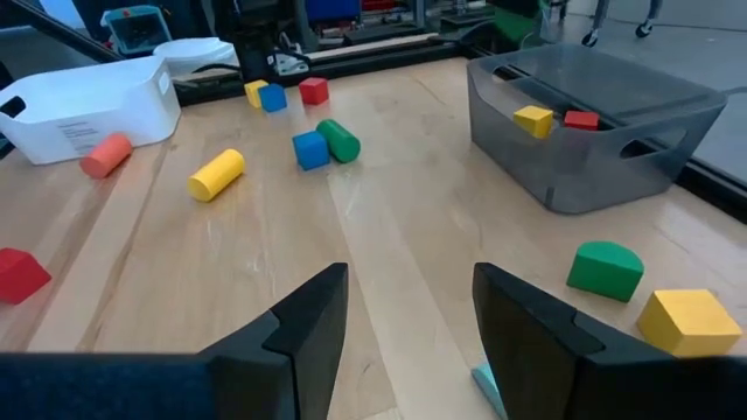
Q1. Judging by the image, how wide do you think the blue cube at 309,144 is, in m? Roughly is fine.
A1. I'd put it at 0.04 meters.

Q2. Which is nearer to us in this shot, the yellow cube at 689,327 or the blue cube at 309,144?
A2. Pretty sure it's the yellow cube.

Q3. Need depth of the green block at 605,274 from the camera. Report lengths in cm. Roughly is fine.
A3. 24 centimeters or so.

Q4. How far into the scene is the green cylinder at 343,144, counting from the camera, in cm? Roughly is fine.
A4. The green cylinder at 343,144 sits about 41 centimeters away.

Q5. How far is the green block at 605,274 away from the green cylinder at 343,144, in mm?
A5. Around 274 millimeters, point to point.

